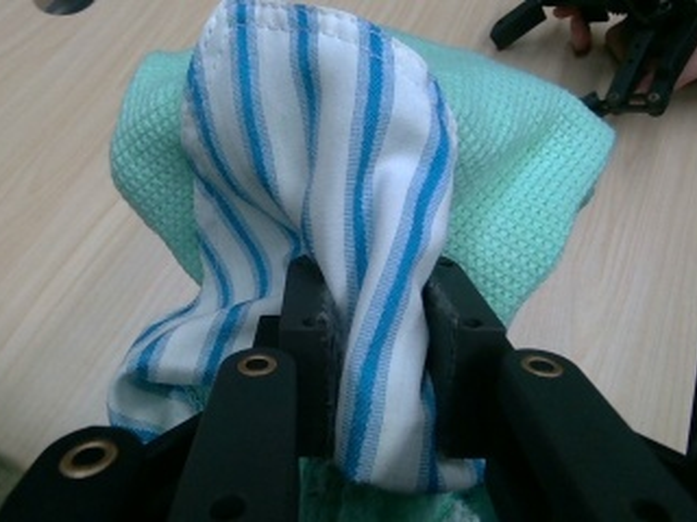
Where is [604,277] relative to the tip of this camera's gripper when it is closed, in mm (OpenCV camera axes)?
(160, 3, 197)

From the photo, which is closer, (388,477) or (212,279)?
(388,477)

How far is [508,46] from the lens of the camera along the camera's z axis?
387 millimetres

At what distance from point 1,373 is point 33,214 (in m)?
0.099

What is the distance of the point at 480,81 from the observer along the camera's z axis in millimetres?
108

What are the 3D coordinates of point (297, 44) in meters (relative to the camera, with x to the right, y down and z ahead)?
(-0.010, -0.040, 0.087)

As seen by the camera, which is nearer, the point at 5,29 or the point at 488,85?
the point at 488,85

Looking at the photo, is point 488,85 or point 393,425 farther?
point 488,85

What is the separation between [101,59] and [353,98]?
1.111ft

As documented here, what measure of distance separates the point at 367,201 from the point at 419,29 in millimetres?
349

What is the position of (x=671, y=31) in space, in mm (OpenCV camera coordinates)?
(203, -144, 303)

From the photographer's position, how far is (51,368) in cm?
25.3

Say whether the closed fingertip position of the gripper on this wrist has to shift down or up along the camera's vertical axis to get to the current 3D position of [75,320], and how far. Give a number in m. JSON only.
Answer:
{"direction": "down", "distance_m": 0.027}

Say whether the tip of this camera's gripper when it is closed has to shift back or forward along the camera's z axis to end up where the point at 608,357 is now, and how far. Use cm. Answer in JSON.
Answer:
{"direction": "forward", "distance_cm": 17.5}

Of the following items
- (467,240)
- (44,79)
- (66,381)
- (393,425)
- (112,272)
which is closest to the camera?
(393,425)

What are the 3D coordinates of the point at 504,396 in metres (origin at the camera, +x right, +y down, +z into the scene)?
(0.023, 0.020, 0.070)

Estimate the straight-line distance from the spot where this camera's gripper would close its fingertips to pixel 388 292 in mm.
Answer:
29

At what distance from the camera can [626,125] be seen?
1.197 feet

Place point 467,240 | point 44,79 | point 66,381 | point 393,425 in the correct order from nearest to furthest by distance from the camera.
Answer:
point 393,425, point 467,240, point 66,381, point 44,79

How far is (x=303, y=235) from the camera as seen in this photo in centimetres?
9.6

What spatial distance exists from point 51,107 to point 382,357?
0.345 metres

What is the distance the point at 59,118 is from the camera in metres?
0.319

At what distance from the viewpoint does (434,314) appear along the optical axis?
0.280 feet

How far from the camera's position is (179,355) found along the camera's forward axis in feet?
0.311

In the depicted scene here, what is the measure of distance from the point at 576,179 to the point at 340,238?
0.061 m

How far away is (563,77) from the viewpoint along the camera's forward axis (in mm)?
380
